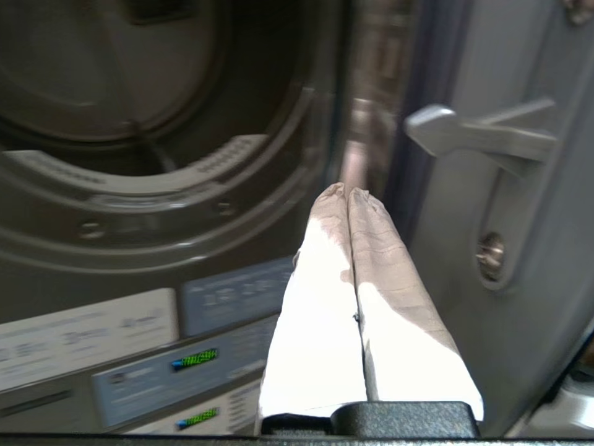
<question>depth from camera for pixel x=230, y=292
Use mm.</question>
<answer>It's roughly 611 mm from the lens.</answer>
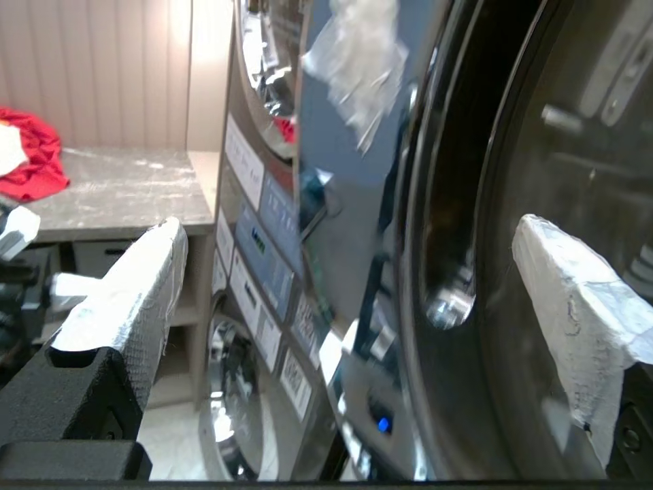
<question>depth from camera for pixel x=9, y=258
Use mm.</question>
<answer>It's roughly 459 mm from the lens.</answer>
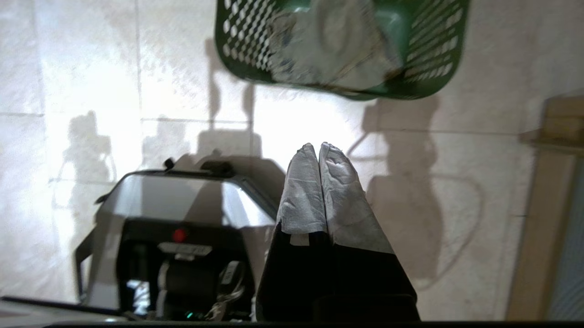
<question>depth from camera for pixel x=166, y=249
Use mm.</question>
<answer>It's roughly 683 mm from the lens.</answer>
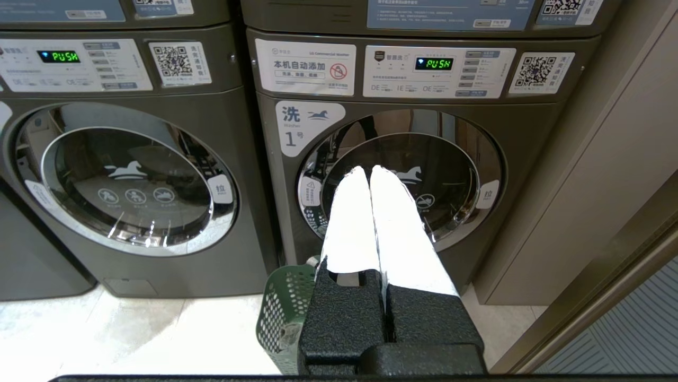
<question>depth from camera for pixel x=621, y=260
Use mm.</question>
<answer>It's roughly 648 mm from the lens.</answer>
